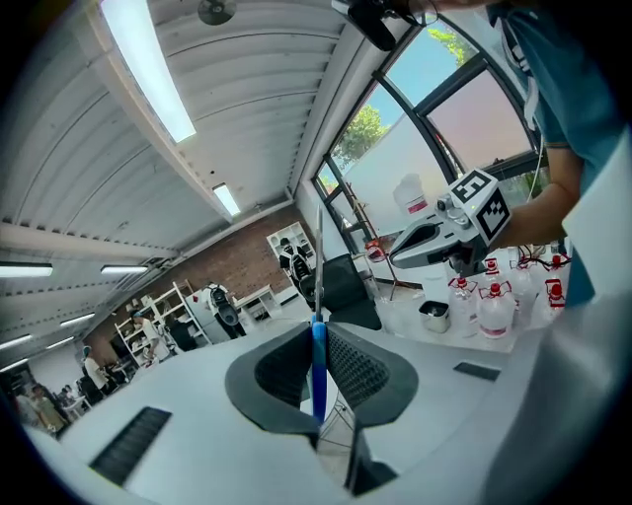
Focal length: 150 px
Am I right that the point at <409, 327> is closer to the camera than the point at <215, 334>, or not? Reply YES or NO.
YES.

Which is farther out, the point at <313, 215> or the point at <343, 178>?
The point at <313, 215>.

camera to the point at <281, 147> distance pls
(Unit: meters)
About 2.36 m.

the depth at the point at <372, 258> (meters)?
About 2.74 m.

